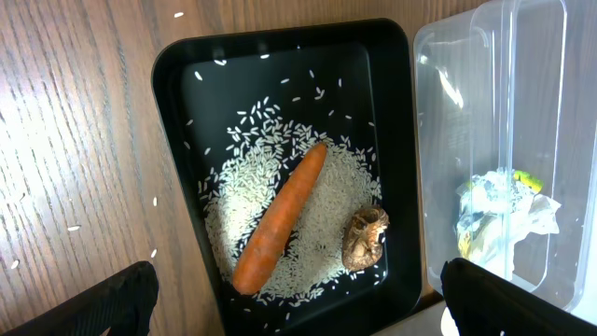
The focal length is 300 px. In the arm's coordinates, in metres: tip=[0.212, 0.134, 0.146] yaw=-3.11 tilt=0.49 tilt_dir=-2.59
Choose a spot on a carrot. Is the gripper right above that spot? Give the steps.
Carrot: pixel (262, 253)
Going straight down, the gripper lands at: (214, 173)
Offset right in the image: about 0.029 m
Offset up in the image: about -0.061 m
Image right, in the arm's axes = (cos(yaw), sin(yaw)) = (cos(-3.11), sin(-3.11)) = (-1.000, -0.032)
Image up, in the arm's axes = (-sin(yaw), cos(yaw)) = (0.032, -1.000)
Move = offset right * image right + offset up * image up = 0.029 * (-1.000, -0.032) + (-0.061) * (0.032, -1.000) = (-0.031, 0.060) m
New position = tip + move = (0.212, 0.134) + (-0.031, 0.060) = (0.181, 0.194) m
Length of the move = sqrt((-0.031)^2 + 0.060^2) = 0.068 m
Lined up (within 0.02 m)? 0.068 >= 0.02, so no
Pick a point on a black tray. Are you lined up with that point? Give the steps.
Black tray: pixel (355, 51)
Going straight down, the gripper lands at: (214, 173)
Offset right in the image: about 0.121 m
Offset up in the image: about 0.096 m
Image right, in the arm's axes = (cos(yaw), sin(yaw)) = (cos(-3.11), sin(-3.11)) = (-1.000, -0.032)
Image up, in the arm's axes = (-sin(yaw), cos(yaw)) = (0.032, -1.000)
Move = offset right * image right + offset up * image up = 0.121 * (-1.000, -0.032) + 0.096 * (0.032, -1.000) = (-0.118, -0.100) m
New position = tip + move = (0.212, 0.134) + (-0.118, -0.100) = (0.094, 0.034) m
Length of the move = sqrt((-0.118)^2 + (-0.100)^2) = 0.155 m
Lined up (within 0.02 m)? 0.155 >= 0.02, so no
